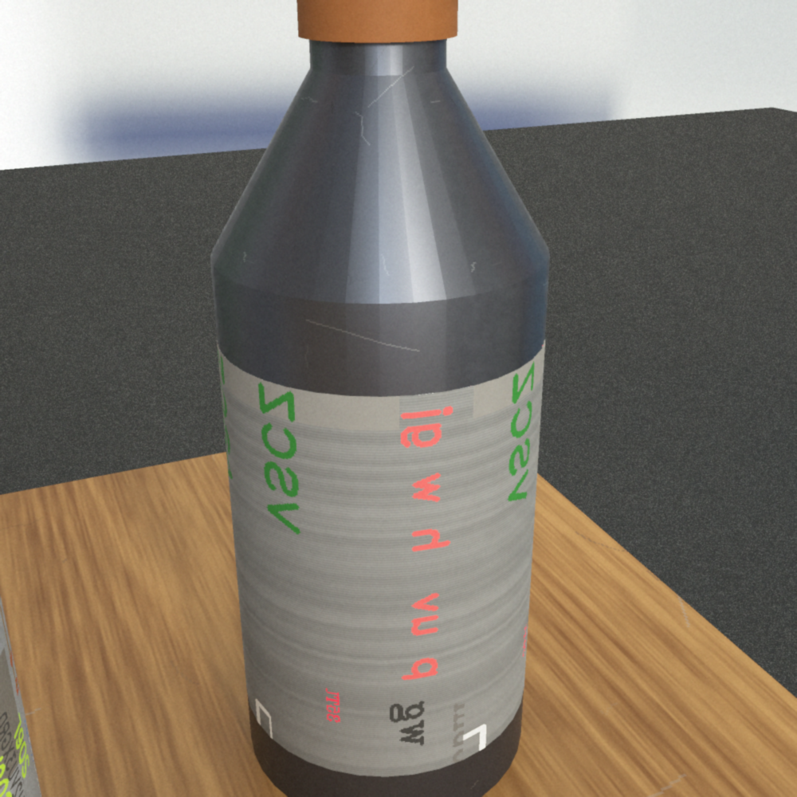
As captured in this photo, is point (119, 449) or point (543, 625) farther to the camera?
point (119, 449)

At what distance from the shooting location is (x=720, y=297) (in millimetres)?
2639

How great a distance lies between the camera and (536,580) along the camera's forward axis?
31.2 cm

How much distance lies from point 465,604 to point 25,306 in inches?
102.50

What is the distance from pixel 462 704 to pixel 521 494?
0.05 meters

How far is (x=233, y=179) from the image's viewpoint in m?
3.98

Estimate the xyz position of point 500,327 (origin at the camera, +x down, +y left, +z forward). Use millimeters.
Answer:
(-13, -19, 184)

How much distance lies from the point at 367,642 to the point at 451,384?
0.06 meters

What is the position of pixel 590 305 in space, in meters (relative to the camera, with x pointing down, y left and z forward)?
(-0.240, -0.496, 2.586)

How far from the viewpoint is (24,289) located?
272.5cm

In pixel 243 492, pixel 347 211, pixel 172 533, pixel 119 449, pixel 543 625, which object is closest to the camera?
pixel 347 211

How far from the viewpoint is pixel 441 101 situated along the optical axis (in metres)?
0.18

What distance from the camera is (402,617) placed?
0.20 m

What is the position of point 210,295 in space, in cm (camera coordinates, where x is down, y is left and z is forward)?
(-27.6, 50.5, 267.5)

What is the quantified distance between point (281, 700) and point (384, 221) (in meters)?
0.11

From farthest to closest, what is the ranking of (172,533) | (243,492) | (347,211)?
(172,533), (243,492), (347,211)

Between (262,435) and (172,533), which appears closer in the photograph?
(262,435)

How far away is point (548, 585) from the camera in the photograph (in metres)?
0.31

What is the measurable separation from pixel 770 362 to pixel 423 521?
2205 millimetres

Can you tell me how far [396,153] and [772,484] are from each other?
1.70 m

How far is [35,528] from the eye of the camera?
1.119ft

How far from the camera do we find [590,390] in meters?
2.10
